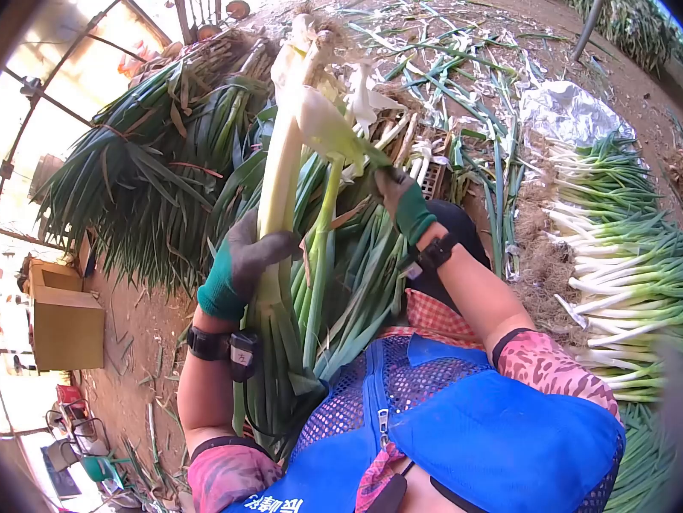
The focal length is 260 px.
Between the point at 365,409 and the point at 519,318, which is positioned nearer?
the point at 365,409

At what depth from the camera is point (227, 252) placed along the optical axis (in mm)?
271

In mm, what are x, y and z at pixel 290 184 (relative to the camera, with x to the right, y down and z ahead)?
(-58, -81, 284)

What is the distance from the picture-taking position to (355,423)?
0.733 feet

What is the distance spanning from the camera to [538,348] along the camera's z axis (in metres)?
0.220

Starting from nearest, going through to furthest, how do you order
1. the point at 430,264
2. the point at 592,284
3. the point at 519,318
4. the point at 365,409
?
the point at 365,409
the point at 519,318
the point at 430,264
the point at 592,284

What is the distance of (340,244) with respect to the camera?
1.987 ft

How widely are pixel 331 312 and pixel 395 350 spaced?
0.180 metres

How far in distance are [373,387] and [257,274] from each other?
17.2 centimetres

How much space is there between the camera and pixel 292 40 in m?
0.255

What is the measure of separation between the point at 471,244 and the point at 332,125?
395 millimetres

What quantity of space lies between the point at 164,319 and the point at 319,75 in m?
1.413

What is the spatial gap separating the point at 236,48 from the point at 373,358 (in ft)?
3.736

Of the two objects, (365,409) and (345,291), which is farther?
(345,291)

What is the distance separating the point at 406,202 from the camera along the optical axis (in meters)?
0.395

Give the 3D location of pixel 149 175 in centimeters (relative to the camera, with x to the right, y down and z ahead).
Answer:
(-53.8, -22.8, 56.3)

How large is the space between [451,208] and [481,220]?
434 mm

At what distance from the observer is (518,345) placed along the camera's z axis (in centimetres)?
23.9

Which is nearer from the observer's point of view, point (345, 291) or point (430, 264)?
point (430, 264)

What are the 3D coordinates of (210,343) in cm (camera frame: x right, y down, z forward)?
(-15.3, 9.9, 26.6)

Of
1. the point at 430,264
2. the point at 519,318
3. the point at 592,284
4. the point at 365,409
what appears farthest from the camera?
the point at 592,284

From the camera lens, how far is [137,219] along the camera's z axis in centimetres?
62.8

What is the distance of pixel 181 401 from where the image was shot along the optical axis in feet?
0.876
